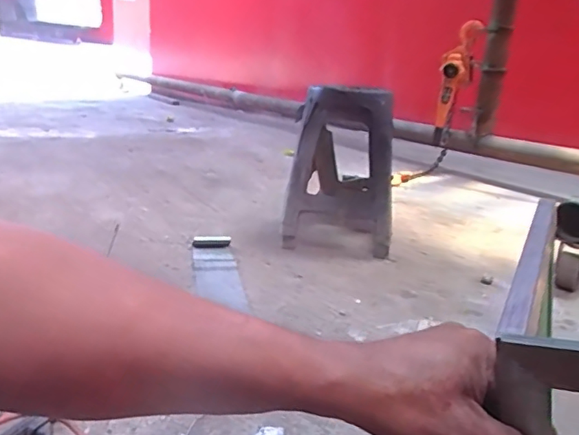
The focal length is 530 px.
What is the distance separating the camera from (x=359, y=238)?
1.650m

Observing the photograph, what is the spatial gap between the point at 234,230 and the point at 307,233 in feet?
0.949

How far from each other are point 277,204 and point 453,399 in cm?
166.3

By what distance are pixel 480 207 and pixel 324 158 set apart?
716 millimetres

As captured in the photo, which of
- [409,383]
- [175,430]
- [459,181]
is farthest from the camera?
[459,181]

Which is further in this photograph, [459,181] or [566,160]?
[459,181]

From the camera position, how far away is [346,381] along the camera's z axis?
0.294 metres

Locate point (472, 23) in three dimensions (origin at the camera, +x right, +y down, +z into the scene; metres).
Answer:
(0.854, -0.906, 2.455)

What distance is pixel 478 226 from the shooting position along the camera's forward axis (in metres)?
1.901

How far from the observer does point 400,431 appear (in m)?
0.291

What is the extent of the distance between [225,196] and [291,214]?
607 millimetres

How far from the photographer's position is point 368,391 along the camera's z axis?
11.45 inches

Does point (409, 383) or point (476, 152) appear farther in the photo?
point (476, 152)

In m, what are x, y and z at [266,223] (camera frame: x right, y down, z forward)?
(-0.078, 0.020, 1.784)

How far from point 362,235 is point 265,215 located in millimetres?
367

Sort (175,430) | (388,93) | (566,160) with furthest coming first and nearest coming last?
(566,160) → (388,93) → (175,430)

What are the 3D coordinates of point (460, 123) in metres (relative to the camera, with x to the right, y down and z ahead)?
(0.906, -0.497, 2.791)

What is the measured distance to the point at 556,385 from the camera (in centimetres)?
28.3

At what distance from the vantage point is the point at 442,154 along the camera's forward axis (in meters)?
2.851

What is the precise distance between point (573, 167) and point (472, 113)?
1.901 ft

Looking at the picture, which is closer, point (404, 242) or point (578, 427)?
point (578, 427)

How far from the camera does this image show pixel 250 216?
1884 mm

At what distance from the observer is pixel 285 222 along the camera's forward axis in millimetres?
1603
